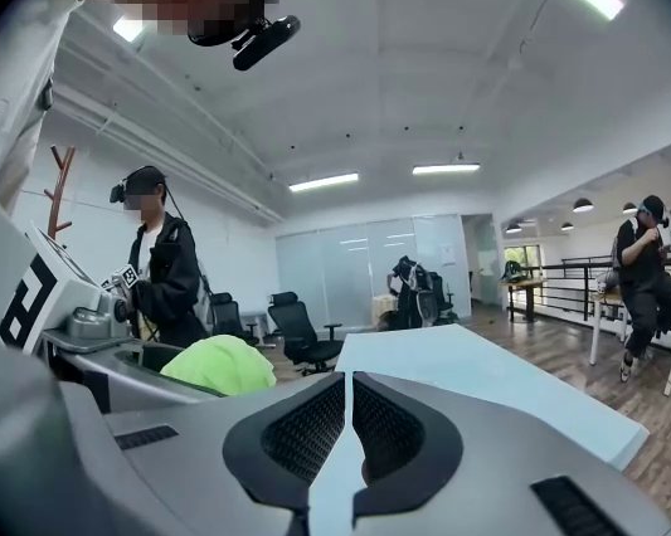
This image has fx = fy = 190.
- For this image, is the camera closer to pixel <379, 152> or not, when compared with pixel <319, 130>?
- No.
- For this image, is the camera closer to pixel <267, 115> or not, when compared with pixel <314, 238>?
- Yes.
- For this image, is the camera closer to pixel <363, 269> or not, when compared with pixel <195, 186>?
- No.
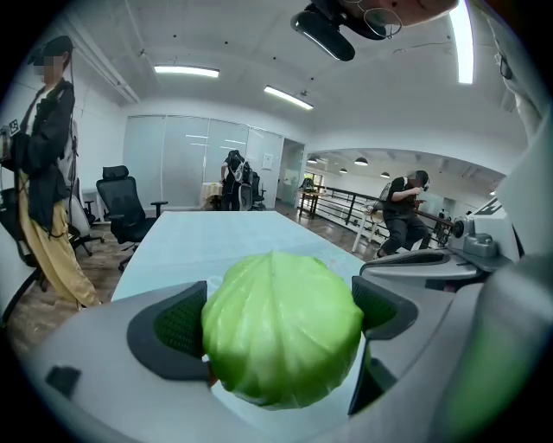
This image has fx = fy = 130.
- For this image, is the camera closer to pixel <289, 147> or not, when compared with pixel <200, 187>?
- No.
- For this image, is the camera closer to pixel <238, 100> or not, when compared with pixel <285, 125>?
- Yes.
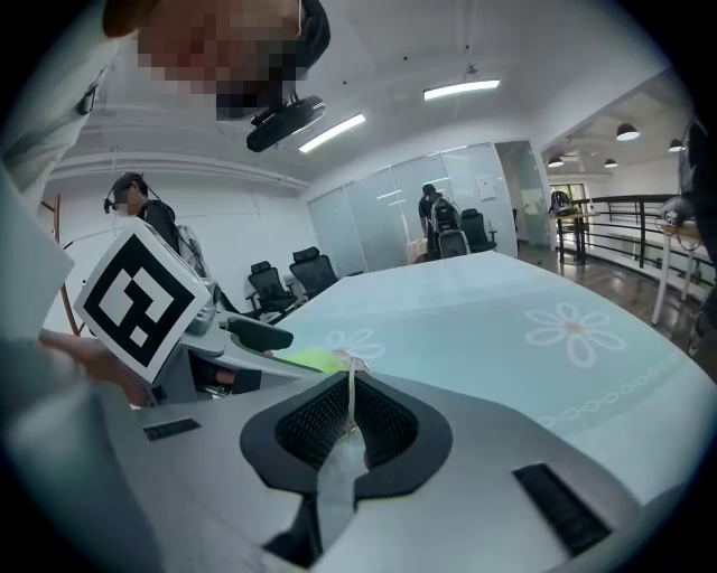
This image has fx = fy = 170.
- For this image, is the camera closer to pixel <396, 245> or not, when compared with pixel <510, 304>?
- No.
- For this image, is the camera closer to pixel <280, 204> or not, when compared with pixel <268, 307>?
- No.
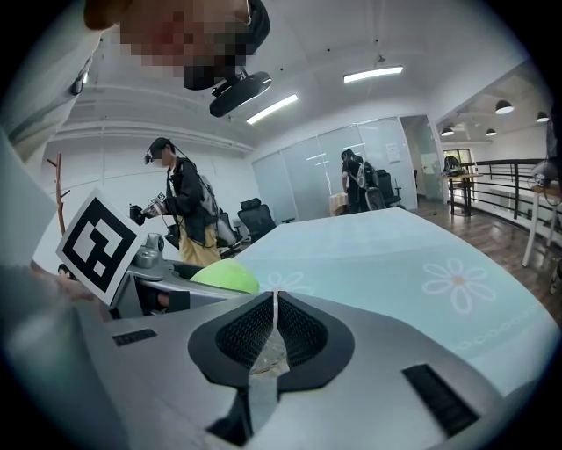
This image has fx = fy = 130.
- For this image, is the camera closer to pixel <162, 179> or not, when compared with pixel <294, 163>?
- Yes.
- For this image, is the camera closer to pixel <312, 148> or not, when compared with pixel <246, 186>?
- Yes.
